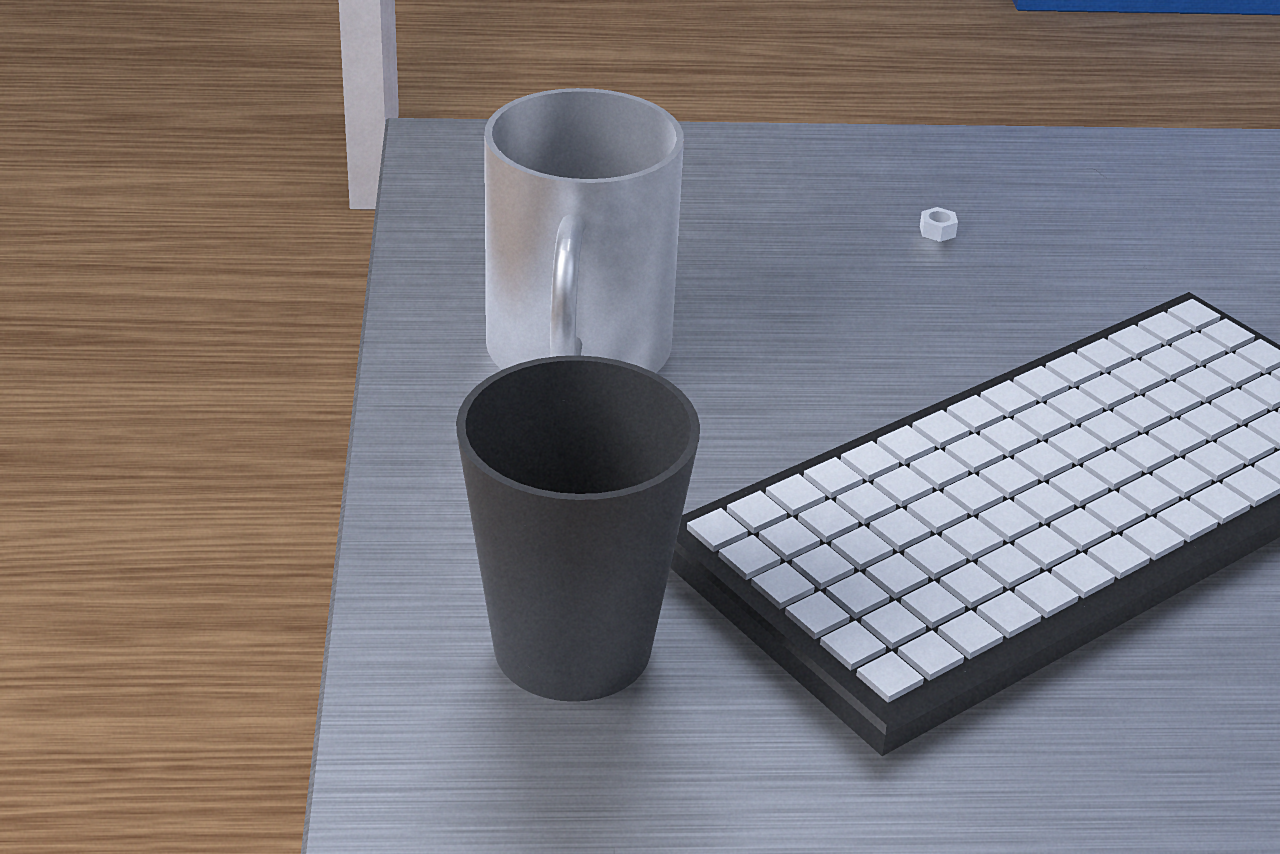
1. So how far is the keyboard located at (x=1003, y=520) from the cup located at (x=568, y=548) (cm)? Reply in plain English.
Close to 19.6 centimeters.
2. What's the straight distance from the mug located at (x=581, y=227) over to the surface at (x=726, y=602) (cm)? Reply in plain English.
Best guess: 16.1 centimeters.
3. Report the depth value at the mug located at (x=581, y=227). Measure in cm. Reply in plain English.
I'd say 77.5 centimeters.
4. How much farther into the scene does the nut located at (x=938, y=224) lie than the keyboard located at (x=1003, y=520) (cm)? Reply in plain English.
19.3 centimeters farther.
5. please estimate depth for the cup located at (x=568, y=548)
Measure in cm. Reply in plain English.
Maybe 63.4 centimeters.
